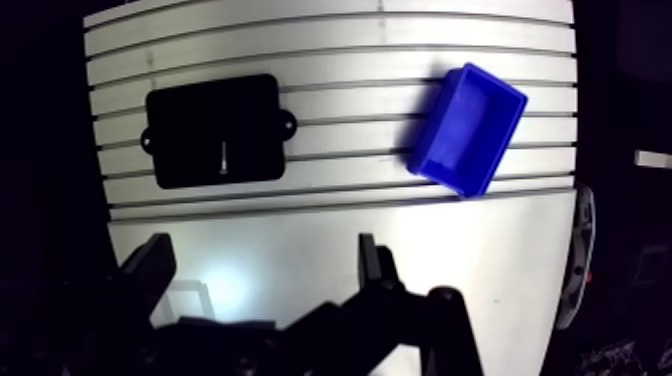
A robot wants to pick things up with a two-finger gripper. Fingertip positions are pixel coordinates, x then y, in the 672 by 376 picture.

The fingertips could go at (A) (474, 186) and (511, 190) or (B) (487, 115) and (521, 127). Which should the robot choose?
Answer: B

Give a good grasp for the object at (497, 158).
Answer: [[469, 93], [481, 56]]

